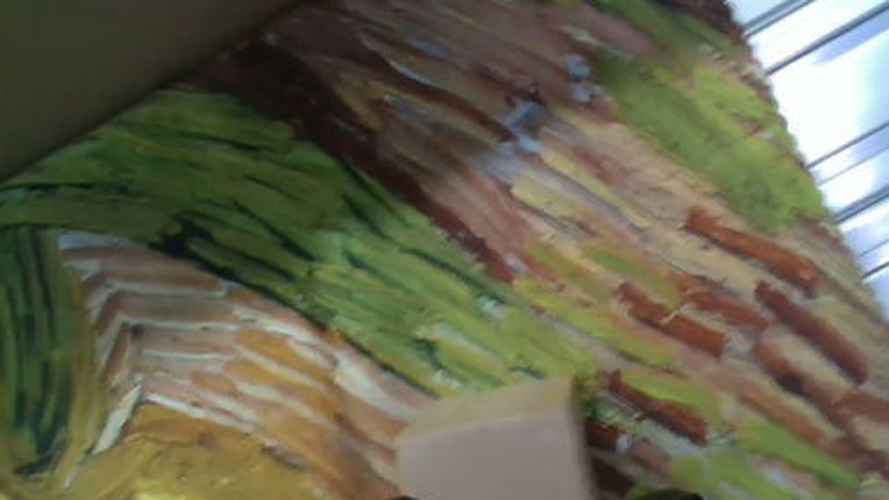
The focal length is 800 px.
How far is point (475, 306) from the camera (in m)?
0.318
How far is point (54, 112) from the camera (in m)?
0.310
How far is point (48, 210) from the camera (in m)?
0.323
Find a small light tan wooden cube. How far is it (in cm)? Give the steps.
Location: (491, 451)
Endpoints: (401, 476), (585, 450)
Span in the image = √((585 - 401)² + (476 - 450)²) = 186 px
Real span ≈ 6.1 cm
Distance = focal length · real span / span in the image = 800 · 6.1 / 186 = 26.2 cm
